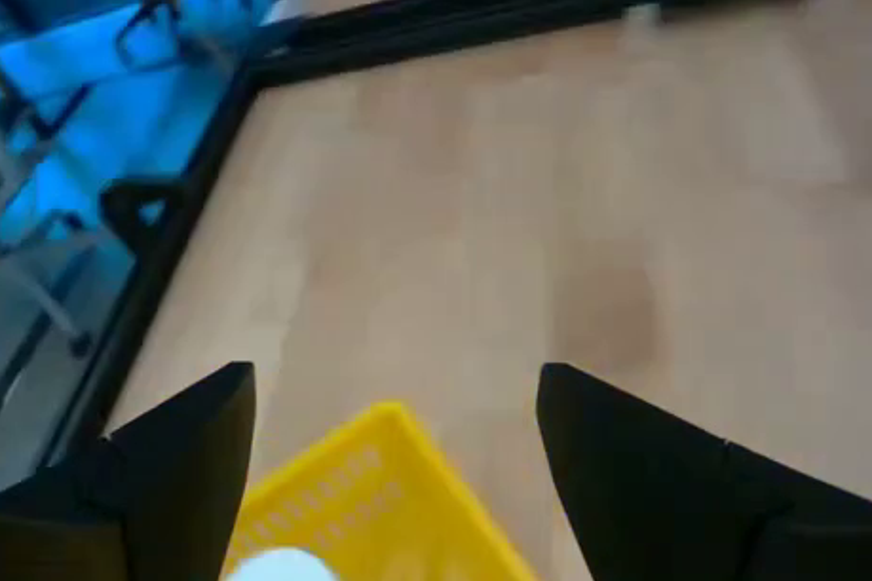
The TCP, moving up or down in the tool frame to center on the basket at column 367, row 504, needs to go 0.112 meters down.
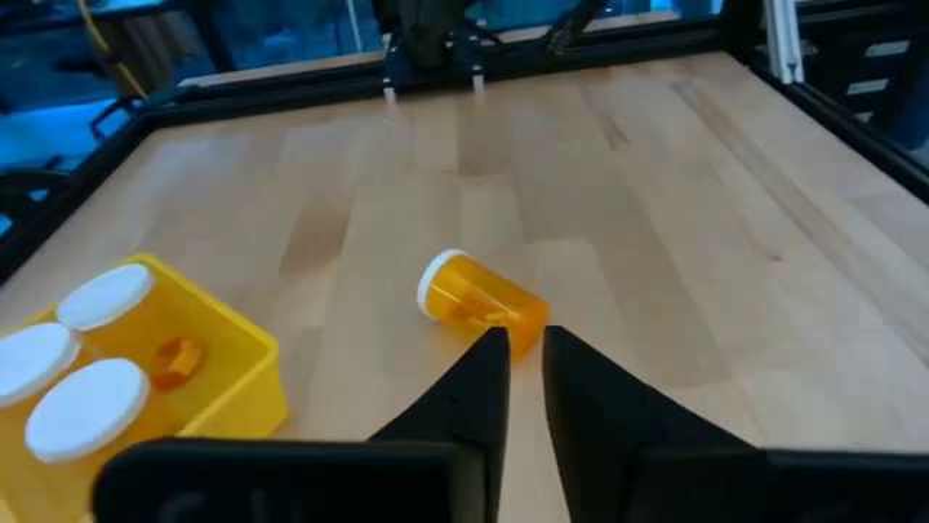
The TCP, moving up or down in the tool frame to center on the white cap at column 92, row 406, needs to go 0.069 meters down.
